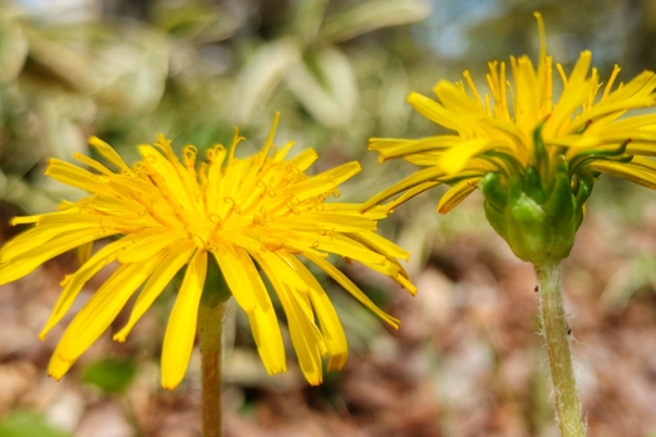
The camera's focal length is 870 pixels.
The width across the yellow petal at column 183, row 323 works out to 3 millimetres.
